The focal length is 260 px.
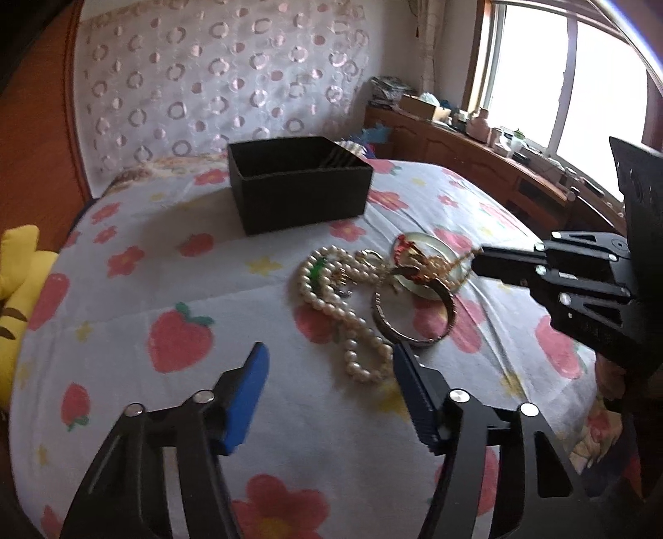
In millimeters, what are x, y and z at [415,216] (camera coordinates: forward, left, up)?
(283, -100, 78)

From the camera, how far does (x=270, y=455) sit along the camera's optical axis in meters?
0.102

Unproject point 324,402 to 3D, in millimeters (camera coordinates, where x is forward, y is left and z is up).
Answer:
(127, 4, -65)

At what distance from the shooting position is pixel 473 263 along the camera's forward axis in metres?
0.150

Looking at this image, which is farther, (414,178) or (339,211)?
(414,178)

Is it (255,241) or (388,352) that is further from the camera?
(255,241)

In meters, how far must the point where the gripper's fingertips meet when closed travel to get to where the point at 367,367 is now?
0.029

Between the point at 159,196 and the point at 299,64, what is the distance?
75.82 inches

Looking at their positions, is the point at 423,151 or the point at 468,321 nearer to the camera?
the point at 468,321

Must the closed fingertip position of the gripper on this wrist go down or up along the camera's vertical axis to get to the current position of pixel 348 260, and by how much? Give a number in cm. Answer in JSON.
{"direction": "up", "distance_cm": 5.2}

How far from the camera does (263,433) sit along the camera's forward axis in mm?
110

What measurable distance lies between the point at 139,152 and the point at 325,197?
2059mm

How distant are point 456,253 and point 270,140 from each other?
25.1cm

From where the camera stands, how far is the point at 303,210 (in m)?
0.227

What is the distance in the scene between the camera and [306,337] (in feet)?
0.509

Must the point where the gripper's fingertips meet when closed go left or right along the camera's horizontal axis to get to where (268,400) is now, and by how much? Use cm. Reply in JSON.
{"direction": "left", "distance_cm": 3.3}

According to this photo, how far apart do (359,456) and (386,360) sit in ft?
0.197

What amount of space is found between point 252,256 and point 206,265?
0.040m

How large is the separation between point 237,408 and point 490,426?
3.21 inches

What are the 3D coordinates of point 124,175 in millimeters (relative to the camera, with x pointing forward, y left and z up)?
(857, 1009, 522)

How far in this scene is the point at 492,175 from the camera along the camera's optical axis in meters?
1.105

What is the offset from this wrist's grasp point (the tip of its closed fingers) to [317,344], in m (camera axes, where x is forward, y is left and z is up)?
(0.022, 0.008, -0.003)

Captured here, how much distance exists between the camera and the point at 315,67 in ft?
4.797

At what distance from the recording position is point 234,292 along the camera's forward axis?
174 mm

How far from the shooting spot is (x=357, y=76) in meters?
1.619

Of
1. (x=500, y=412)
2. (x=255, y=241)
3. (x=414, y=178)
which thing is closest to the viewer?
(x=500, y=412)

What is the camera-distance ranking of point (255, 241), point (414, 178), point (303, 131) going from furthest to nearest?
point (303, 131) > point (414, 178) > point (255, 241)
